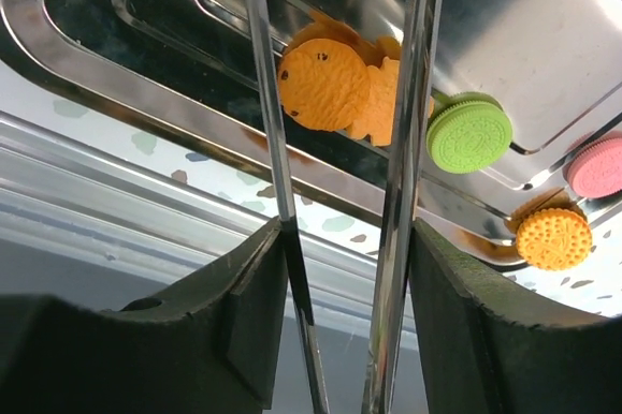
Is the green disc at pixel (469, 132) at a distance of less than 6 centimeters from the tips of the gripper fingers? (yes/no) no
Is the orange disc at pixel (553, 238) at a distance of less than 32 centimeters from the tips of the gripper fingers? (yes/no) yes
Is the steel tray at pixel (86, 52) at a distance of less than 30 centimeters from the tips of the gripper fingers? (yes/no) yes
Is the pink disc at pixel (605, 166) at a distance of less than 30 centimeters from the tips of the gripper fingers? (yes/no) yes
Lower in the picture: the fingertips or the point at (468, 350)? the point at (468, 350)
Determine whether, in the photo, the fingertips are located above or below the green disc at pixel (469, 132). below
